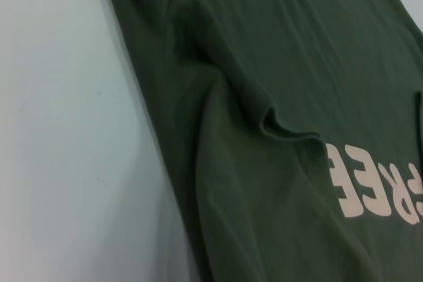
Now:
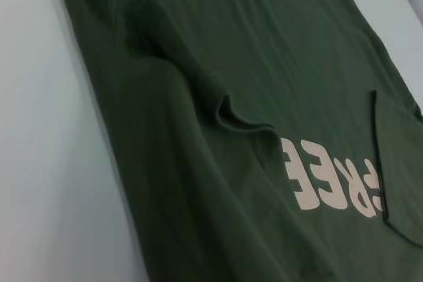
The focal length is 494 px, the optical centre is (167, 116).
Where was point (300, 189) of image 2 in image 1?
[344, 196]
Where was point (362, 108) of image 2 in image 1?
[407, 111]
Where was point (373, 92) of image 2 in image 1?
[418, 93]
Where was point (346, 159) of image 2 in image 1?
[391, 164]
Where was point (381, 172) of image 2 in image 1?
out of view
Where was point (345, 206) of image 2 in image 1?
[389, 213]
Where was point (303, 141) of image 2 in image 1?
[347, 146]
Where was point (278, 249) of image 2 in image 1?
[322, 258]
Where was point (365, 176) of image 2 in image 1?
[409, 181]
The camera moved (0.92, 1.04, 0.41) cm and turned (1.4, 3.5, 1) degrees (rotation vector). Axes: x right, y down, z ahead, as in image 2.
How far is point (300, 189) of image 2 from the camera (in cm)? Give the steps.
In image 1: (344, 196)
Lens distortion: small
With the camera's turn undone = (344, 196) rotated by (-1.4, -3.5, -1) degrees = (313, 204)
Parallax in y = 204 − 189 = 15 px
Pixels from centre = 204 − 116 = 88 px
Depth = (focal length × move down − pixels from centre × move ahead) / parallax = (494 × 1.04 − 88 × 0.41) / 15 = (513.76 − 36.08) / 15 = 477.68 / 15 = 31.8 cm
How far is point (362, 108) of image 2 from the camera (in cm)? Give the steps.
In image 1: (407, 111)
Lens distortion: small
With the camera's turn undone = (407, 111) rotated by (-1.4, -3.5, -1) degrees = (371, 119)
Parallax in y = 119 − 108 = 11 px
Pixels from centre = 119 − 116 = 3 px
Depth = (focal length × move down − pixels from centre × move ahead) / parallax = (494 × 1.04 − 3 × 0.41) / 11 = (513.76 − 1.23) / 11 = 512.53 / 11 = 46.6 cm
